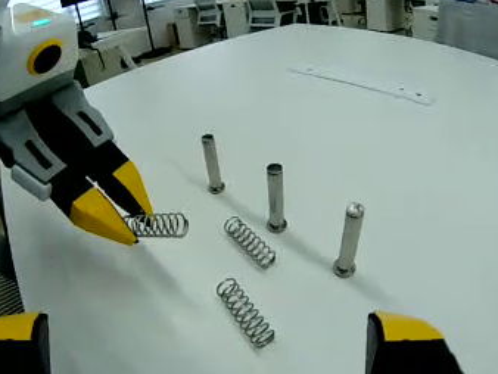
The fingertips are 71 mm off the table.
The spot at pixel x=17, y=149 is 125 mm above the table.
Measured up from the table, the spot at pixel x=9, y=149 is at 127 mm.
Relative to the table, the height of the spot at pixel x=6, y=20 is 209 mm.
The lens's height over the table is 191 mm.
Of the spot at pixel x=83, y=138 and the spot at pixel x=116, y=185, the spot at pixel x=83, y=138 is higher.
